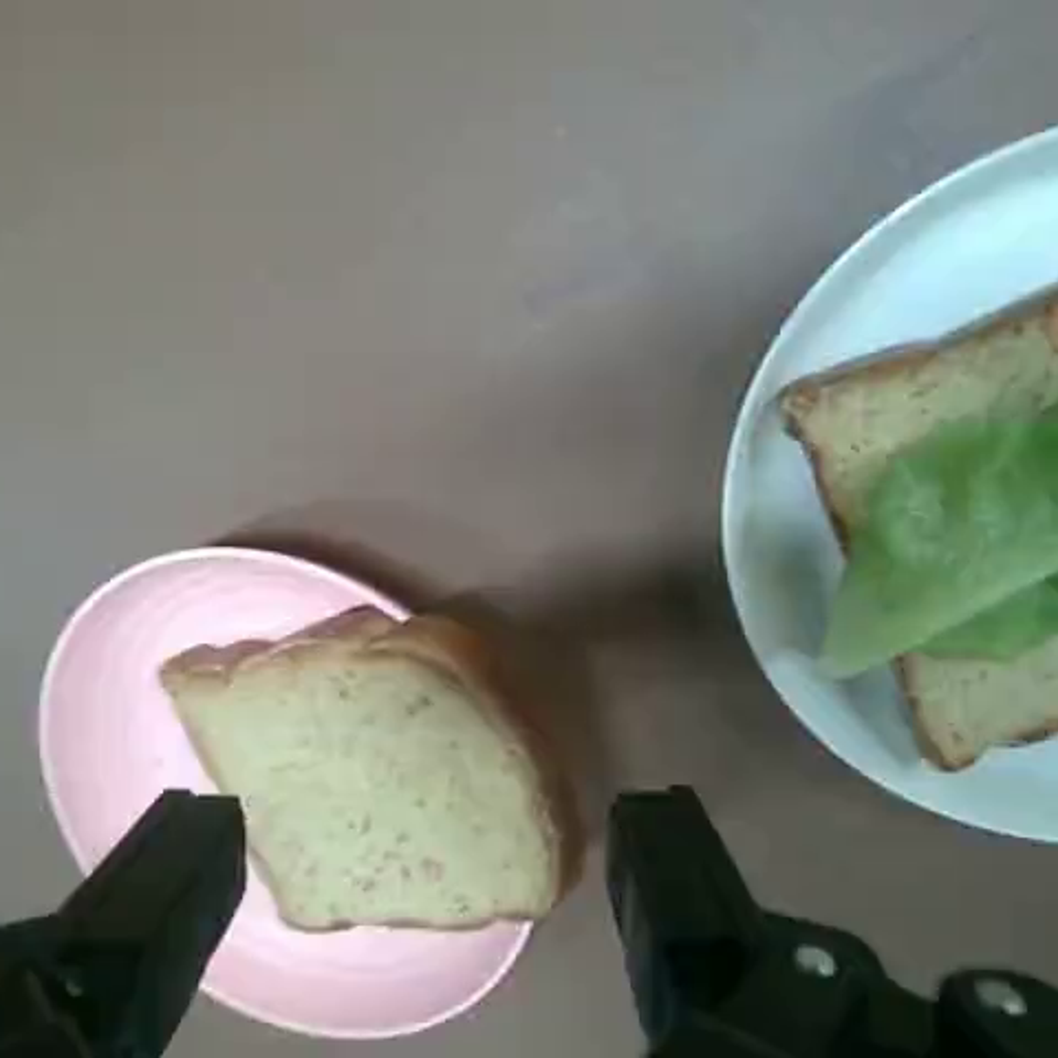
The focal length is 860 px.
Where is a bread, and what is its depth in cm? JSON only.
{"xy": [375, 754], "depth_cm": 26.3}
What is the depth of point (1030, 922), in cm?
26.4
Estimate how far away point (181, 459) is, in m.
0.305
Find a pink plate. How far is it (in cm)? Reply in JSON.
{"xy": [115, 748], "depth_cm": 33.5}
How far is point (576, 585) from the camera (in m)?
0.275
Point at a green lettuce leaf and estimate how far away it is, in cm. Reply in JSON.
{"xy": [988, 519], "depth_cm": 19.1}
